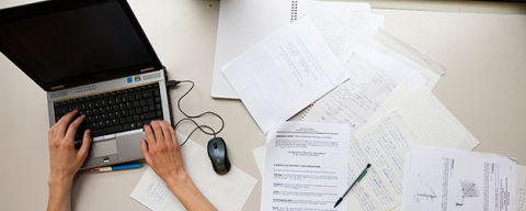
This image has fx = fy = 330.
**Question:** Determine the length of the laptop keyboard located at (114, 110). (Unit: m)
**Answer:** about 0.280 m

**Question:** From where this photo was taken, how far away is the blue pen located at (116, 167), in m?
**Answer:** about 0.892 m

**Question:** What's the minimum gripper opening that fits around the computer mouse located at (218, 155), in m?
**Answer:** about 0.048 m

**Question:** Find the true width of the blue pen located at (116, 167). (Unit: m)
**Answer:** about 0.009 m

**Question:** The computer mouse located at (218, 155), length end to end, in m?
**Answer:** about 0.096 m

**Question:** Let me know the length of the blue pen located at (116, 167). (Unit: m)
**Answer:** about 0.136 m

